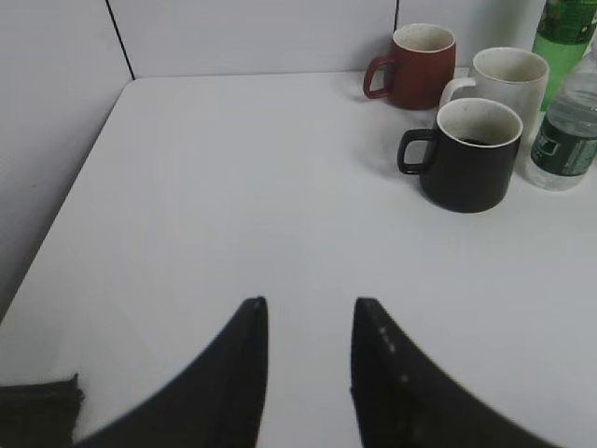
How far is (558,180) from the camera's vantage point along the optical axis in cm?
47.9

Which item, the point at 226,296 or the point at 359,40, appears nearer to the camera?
the point at 226,296

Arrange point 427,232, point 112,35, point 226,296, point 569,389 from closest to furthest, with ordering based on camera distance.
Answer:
1. point 569,389
2. point 226,296
3. point 427,232
4. point 112,35

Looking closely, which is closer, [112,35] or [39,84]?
[39,84]

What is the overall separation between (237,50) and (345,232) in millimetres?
354

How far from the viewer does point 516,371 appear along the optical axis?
355mm

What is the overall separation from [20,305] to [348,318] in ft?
0.964

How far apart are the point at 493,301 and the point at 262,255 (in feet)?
0.693

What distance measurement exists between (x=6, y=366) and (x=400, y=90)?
51.4 centimetres

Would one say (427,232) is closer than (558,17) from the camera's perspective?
Yes

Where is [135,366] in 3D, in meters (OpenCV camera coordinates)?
(-0.131, 0.127, 0.371)

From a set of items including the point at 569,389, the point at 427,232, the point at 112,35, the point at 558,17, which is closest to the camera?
the point at 569,389

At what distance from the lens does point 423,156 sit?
533 mm

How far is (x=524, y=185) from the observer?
498 millimetres

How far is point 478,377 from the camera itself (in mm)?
353

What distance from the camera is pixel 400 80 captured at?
0.589m

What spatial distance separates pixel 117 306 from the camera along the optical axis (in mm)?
412

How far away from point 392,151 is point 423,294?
0.664ft

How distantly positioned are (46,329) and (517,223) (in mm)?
448

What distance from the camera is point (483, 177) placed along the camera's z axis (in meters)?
0.445

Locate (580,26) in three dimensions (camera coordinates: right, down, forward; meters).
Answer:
(0.314, -0.203, 0.515)

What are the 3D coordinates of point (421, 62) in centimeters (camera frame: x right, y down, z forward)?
(14.9, -17.8, 56.2)

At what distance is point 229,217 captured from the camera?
483 mm
